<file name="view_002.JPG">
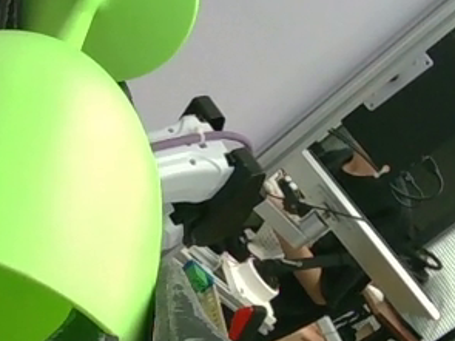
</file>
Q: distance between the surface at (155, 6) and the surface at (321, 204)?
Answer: 95.6 centimeters
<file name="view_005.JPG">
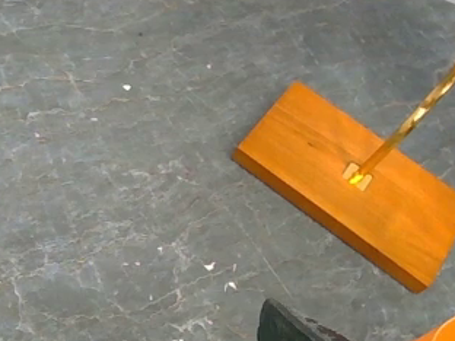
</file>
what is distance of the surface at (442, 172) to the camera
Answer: 71.6 centimeters
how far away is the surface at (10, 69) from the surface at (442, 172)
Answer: 45.4 centimeters
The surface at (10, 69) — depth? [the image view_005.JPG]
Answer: 59.8 centimeters
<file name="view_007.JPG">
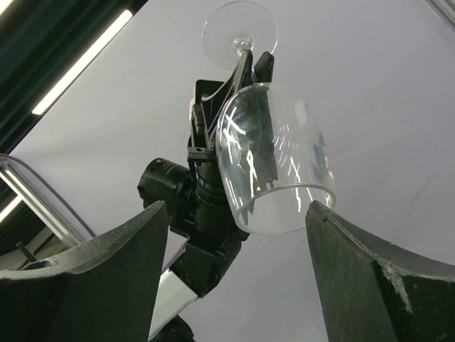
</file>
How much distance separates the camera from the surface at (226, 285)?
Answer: 78.4 centimeters
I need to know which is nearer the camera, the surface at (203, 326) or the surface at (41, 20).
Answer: the surface at (203, 326)
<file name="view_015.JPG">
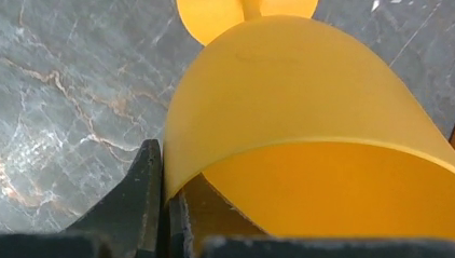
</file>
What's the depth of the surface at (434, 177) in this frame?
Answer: 13.2 centimeters
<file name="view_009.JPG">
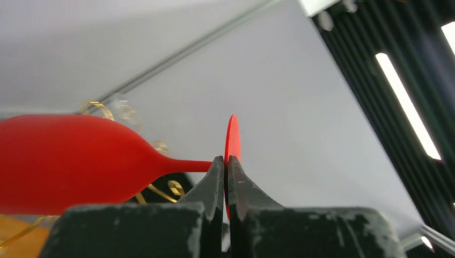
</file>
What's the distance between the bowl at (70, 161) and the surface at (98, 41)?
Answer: 52.3 centimeters
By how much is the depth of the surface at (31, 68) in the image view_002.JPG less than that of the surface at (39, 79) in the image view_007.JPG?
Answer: 230.0 centimeters
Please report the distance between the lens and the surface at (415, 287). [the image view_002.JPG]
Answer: 118.5 centimeters
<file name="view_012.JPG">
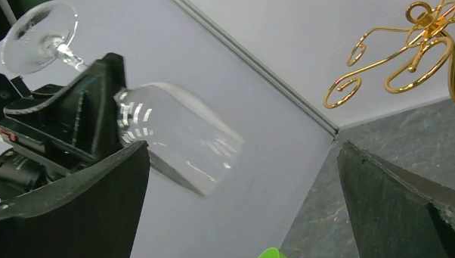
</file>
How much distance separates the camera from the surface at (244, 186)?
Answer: 100.8 centimeters
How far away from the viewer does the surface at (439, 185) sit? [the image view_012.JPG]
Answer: 9.2 centimeters
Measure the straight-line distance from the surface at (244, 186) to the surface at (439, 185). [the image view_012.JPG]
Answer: 93.0 centimeters
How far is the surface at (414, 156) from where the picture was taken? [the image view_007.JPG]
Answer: 69.8 centimeters
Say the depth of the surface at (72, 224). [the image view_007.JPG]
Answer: 81.3 centimeters
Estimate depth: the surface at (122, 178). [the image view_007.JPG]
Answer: 78.8 centimeters
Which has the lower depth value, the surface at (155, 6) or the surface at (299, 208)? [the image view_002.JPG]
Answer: the surface at (155, 6)
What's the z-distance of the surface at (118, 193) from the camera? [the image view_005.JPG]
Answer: 56.5 centimeters
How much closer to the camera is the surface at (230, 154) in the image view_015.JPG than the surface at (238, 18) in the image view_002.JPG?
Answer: 73.1 centimeters
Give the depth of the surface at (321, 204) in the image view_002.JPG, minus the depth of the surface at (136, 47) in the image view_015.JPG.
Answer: 87.2 centimeters
